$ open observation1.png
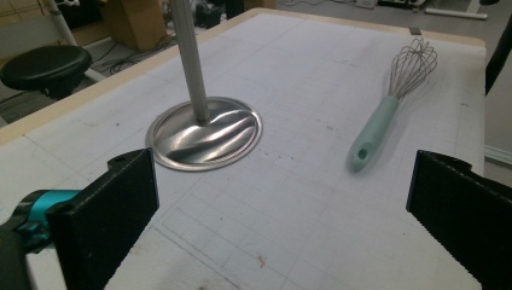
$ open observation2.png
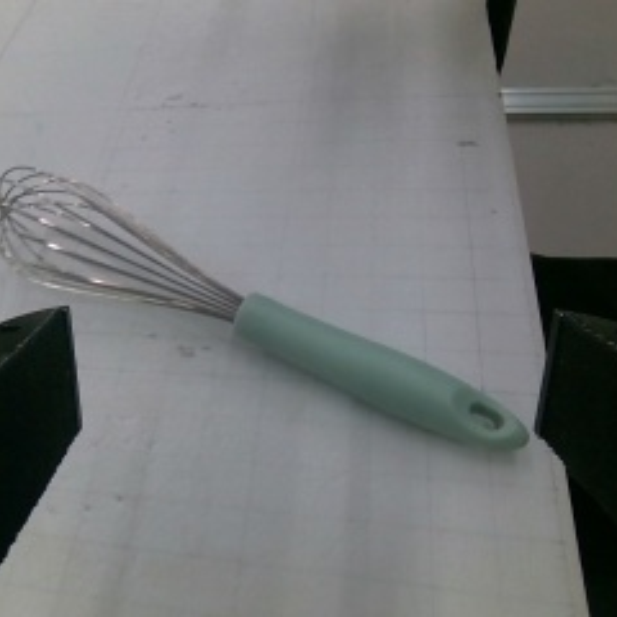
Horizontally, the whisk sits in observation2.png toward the left.
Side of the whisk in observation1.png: right.
